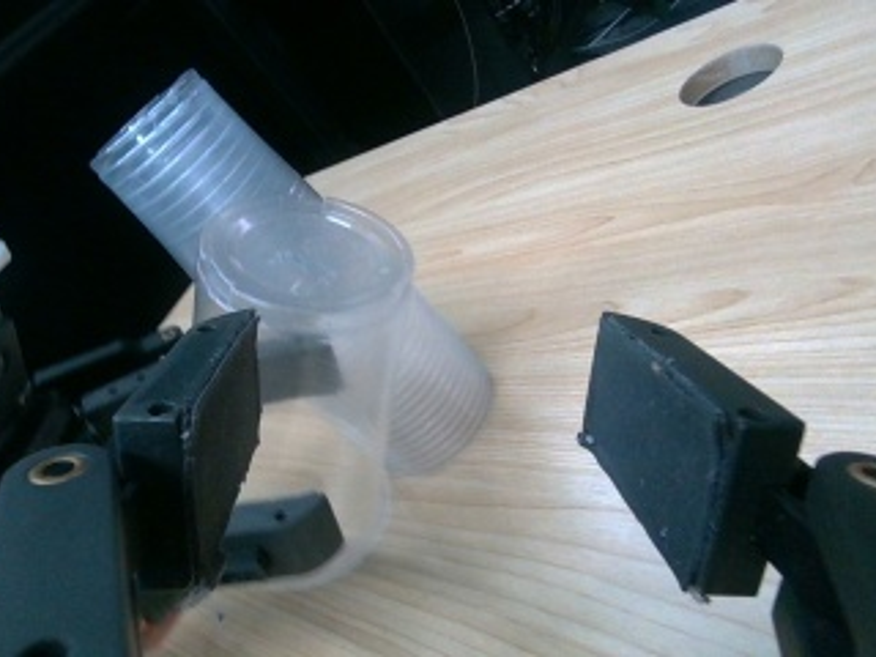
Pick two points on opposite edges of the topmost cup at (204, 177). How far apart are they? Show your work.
True size ≈ 5.0 cm
Endpoints: (149, 227), (253, 133)
Apparent size = √((253 − 149)² + (227 − 133)²) = 140 px
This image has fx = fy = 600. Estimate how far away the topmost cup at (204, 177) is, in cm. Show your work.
Depth = focal length × true size / apparent size = 600 × 5.0 / 140 = 21.4 cm
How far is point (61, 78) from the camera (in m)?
1.092
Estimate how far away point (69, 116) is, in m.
1.101
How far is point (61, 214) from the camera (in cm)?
108.1
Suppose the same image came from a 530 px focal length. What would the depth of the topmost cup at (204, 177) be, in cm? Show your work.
Depth = focal length × true size / apparent size = 530 × 5.0 / 140 = 18.9 cm
